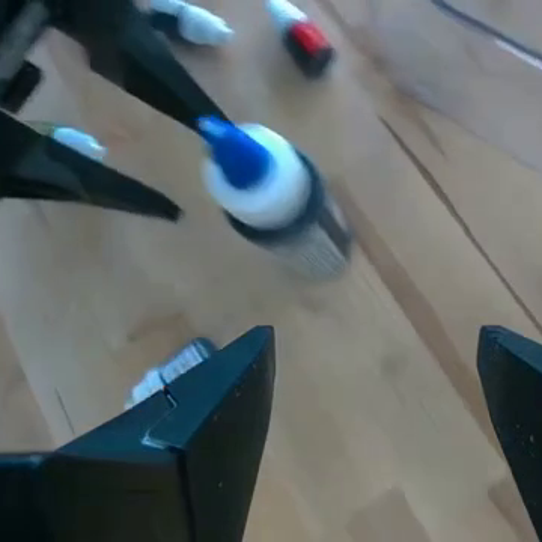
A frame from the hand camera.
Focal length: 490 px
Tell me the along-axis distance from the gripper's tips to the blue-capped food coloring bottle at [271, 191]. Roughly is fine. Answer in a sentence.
In the pointing direction, the distance still to close between the jaws and the blue-capped food coloring bottle at [271, 191] is 2 inches.

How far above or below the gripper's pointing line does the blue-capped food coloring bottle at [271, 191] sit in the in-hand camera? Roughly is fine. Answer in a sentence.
The gripper's vertical error to the blue-capped food coloring bottle at [271, 191], expressed in its own frame, is 1 inch up.

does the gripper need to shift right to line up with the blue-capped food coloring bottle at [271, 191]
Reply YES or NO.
NO.

